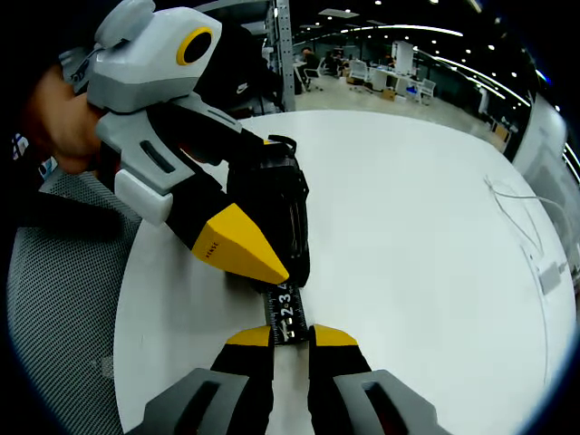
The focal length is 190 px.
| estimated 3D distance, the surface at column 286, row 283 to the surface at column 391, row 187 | 6.3 inches. |
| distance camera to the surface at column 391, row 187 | 7.6 inches. |
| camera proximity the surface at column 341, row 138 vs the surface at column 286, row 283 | The surface at column 286, row 283. |
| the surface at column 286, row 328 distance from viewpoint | 4.2 inches. |
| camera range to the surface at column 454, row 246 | 5.7 inches. |
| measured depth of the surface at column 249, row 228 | 3.8 inches. |
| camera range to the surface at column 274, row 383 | 3.9 inches. |
